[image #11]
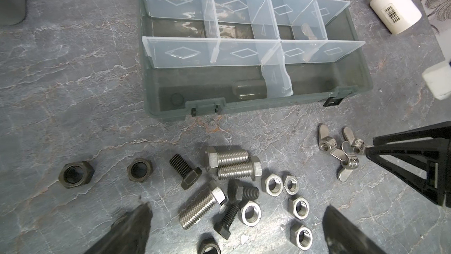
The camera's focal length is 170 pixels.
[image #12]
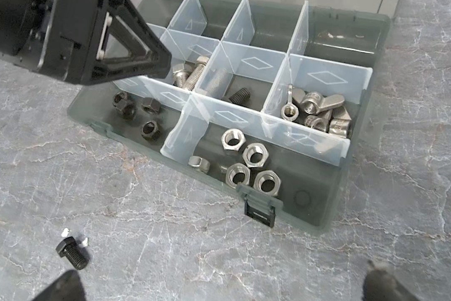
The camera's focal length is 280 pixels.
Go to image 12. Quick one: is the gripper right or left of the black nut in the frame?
right
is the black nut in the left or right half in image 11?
left
